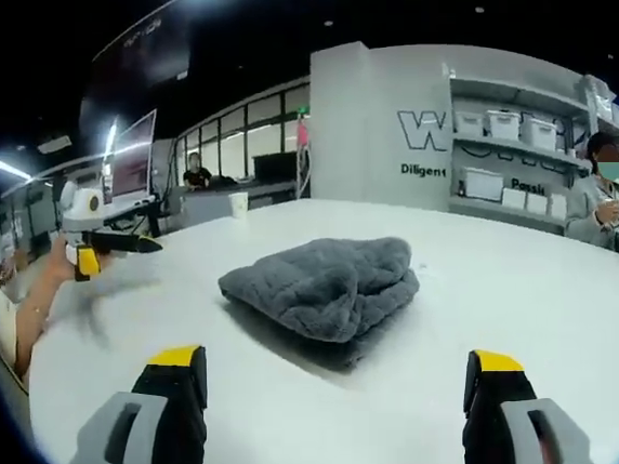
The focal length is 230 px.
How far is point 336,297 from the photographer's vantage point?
0.18m

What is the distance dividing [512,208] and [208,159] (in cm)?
618.0

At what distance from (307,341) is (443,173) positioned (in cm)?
252.6

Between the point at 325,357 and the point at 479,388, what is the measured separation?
0.15 metres

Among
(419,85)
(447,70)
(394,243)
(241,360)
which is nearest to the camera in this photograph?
(241,360)

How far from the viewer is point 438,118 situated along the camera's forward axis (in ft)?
6.58

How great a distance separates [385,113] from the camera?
7.577 ft

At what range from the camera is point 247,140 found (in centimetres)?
440.6

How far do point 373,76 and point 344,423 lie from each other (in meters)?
3.00

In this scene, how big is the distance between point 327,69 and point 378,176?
5.192 ft

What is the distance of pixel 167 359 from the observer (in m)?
0.07

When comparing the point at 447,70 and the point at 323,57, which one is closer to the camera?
the point at 447,70

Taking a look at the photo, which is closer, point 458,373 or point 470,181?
point 458,373

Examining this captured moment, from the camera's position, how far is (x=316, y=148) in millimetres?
2760

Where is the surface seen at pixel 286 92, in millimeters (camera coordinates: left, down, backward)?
(466, -2519, -3562)

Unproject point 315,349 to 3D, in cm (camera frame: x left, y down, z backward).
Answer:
(-0.4, 11.2, -19.8)

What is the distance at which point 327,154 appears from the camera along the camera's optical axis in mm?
2726

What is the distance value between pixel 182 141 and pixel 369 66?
6.01 m

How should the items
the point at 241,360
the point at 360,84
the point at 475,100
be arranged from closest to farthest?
1. the point at 241,360
2. the point at 475,100
3. the point at 360,84

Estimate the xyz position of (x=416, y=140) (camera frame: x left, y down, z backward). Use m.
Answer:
(-1.166, -1.056, -2.221)

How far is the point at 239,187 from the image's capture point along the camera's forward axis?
2.38 metres

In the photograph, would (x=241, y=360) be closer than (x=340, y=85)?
Yes

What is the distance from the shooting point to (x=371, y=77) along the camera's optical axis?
222.9 cm
